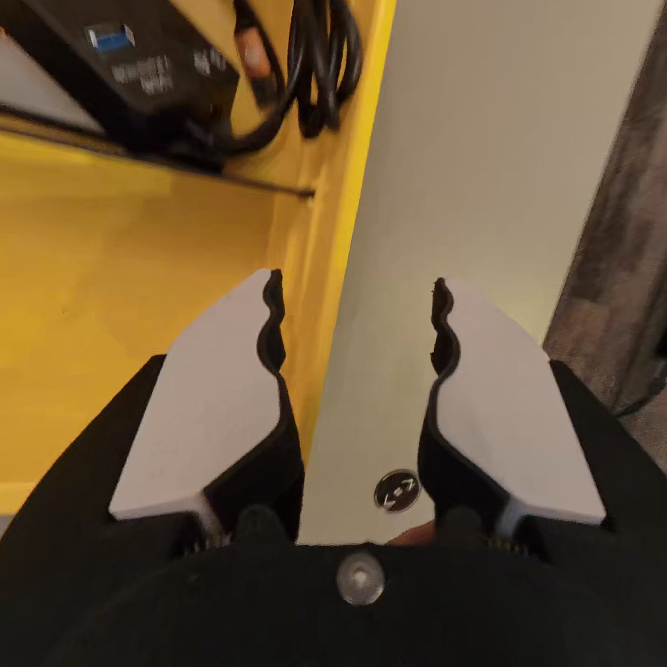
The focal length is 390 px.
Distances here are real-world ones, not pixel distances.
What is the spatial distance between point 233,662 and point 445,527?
0.031m

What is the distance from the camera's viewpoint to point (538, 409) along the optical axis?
0.251 feet

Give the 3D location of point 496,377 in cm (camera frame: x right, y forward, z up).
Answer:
(3.6, 8.4, -0.9)

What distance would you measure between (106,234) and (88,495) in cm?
16.1

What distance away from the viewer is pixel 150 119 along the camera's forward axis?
12.1 centimetres

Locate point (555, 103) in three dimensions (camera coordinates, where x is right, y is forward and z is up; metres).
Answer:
(0.136, 0.221, 0.140)

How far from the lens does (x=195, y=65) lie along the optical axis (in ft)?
0.426

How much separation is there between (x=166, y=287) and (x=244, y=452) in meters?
0.157

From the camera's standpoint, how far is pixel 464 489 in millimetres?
69

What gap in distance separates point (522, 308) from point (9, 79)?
29.1cm

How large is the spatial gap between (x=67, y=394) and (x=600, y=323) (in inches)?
52.56

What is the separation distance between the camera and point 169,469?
0.227 ft

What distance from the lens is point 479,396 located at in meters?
0.080

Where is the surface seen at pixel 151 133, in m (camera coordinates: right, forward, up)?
(-0.058, 0.126, 0.065)

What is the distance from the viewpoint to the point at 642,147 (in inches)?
39.33

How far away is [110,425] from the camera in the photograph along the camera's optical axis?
77 mm

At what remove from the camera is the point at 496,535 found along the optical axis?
0.219 ft
